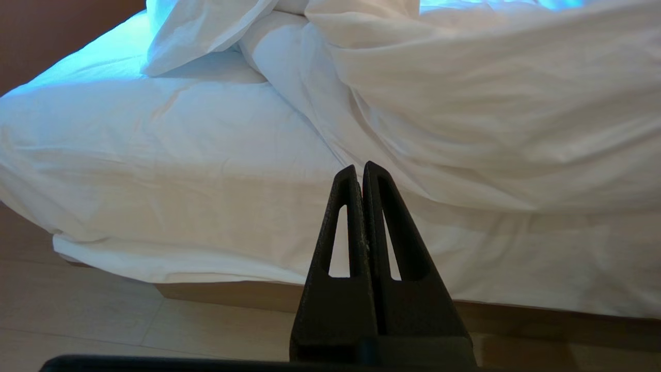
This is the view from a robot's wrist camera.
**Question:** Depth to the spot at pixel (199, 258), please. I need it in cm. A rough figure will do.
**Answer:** 61

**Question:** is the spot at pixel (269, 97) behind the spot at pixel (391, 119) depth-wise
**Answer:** Yes

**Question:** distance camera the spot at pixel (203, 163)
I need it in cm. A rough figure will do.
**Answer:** 48

